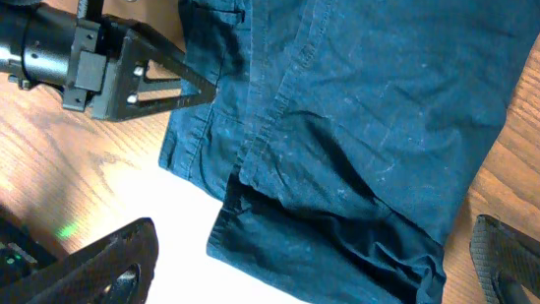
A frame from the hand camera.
| the cloth seen at (394, 78) side relative to gripper (left/right) | Right |
| depth reading for the cloth seen at (394, 78) | 10.7 inches |
